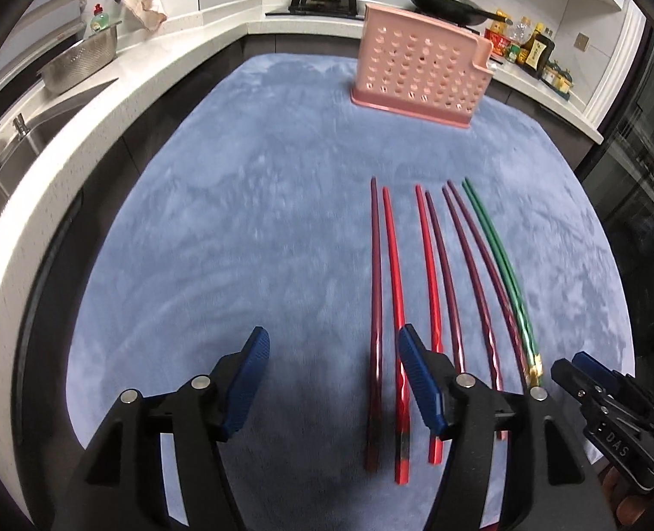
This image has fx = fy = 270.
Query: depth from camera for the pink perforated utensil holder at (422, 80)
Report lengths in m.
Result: 0.262 metres
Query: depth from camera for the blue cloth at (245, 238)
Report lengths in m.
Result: 0.200 metres
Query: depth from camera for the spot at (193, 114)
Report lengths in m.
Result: 0.285 metres
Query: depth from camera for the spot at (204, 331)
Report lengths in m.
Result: 0.164 metres
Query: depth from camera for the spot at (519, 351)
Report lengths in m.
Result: 0.169 metres
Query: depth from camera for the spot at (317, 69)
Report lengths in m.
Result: 0.369 metres
